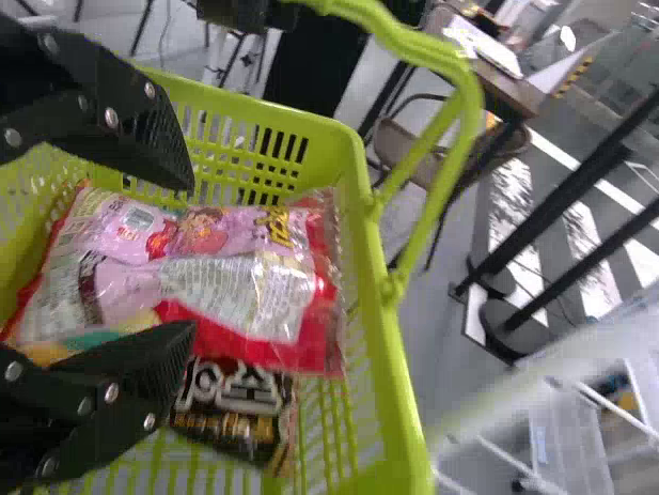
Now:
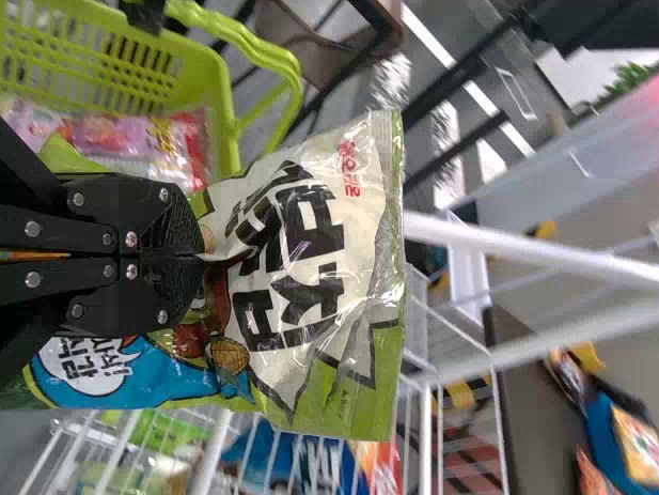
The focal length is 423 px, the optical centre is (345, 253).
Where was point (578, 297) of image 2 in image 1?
out of view
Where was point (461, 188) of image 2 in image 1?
[616, 294]
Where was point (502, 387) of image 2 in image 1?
out of view
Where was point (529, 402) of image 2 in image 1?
out of view
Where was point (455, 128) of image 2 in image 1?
[592, 228]
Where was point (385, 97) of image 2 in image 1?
[507, 203]
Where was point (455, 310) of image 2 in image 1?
[658, 454]
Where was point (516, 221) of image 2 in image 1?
out of view
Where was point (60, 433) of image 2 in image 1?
out of view
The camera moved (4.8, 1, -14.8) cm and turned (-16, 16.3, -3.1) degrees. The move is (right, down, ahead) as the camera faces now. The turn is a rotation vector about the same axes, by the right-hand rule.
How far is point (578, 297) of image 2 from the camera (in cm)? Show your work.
Same point in image 1: out of view, so can't triangulate
Depth ≈ 149.8 cm
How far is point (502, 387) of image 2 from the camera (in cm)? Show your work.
Same point in image 1: out of view, so can't triangulate
Depth ≈ 104.8 cm
